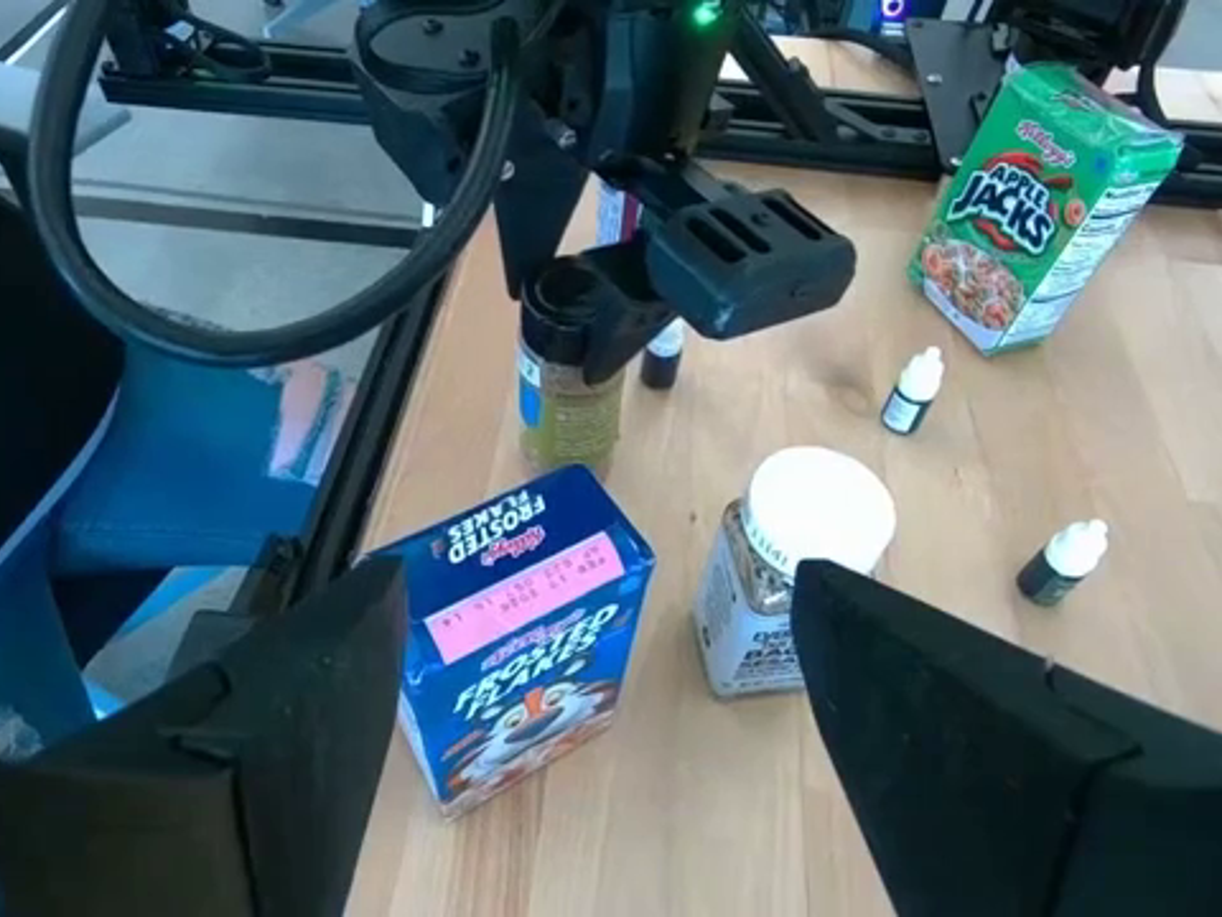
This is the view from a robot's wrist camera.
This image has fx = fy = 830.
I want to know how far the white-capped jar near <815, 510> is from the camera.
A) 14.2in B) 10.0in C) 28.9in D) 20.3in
B

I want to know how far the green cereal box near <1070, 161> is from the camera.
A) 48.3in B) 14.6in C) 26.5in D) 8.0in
B

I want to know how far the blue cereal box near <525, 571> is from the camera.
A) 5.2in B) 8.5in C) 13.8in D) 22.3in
B

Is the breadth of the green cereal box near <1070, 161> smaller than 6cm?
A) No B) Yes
A

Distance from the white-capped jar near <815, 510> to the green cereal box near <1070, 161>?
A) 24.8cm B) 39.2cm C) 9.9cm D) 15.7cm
A

